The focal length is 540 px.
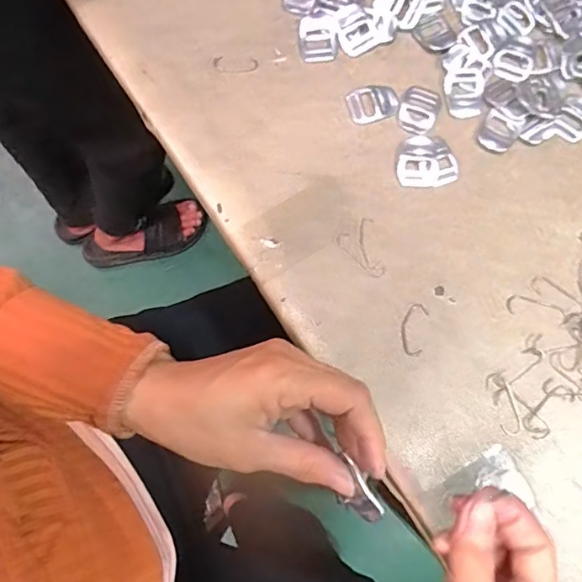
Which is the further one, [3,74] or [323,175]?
[3,74]

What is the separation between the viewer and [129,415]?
0.27 m

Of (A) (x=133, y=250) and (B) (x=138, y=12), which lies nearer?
(B) (x=138, y=12)

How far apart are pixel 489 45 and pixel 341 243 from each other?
0.678ft

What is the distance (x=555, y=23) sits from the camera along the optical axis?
0.44 m

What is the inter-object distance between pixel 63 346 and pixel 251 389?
0.10 m

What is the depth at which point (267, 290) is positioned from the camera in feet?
1.28

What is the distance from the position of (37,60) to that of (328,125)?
38.8cm

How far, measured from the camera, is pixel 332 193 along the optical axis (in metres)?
0.41

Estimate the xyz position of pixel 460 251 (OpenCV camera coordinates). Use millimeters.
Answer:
(127, -29, 405)

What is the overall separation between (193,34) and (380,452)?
0.35 metres

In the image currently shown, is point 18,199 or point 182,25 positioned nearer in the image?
point 182,25

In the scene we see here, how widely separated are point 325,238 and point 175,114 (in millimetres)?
150

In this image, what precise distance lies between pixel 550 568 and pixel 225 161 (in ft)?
1.07

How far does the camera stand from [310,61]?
431 millimetres

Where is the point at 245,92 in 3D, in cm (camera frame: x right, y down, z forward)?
(-3.6, -15.6, 42.4)

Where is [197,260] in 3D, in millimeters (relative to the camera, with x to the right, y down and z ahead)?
(-213, -70, 1222)

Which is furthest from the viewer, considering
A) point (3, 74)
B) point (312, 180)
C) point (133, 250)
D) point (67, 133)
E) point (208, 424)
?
point (133, 250)

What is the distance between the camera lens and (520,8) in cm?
44.2

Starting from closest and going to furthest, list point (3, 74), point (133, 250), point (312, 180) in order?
point (312, 180), point (3, 74), point (133, 250)

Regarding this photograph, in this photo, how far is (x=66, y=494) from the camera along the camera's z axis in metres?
0.33

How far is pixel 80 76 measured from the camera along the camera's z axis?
666 mm

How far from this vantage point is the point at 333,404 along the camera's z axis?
25.1 cm
